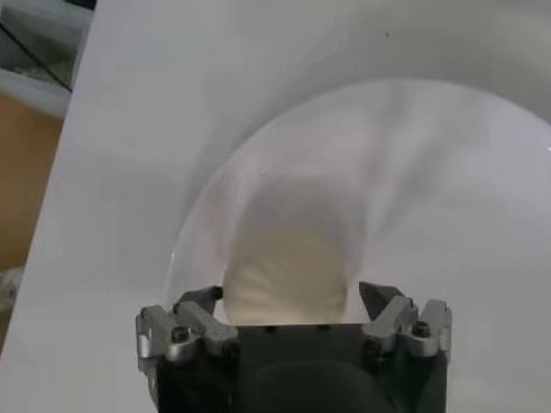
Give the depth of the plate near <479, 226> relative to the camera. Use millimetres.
Approximately 254 millimetres
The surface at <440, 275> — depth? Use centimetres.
Approximately 25.5 centimetres
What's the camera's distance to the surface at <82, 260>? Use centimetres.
Approximately 26.1 centimetres
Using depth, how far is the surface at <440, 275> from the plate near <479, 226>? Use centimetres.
Approximately 4.4 centimetres
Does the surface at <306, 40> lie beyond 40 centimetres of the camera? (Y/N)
N
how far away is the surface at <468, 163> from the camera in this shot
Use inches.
Approximately 9.9 inches
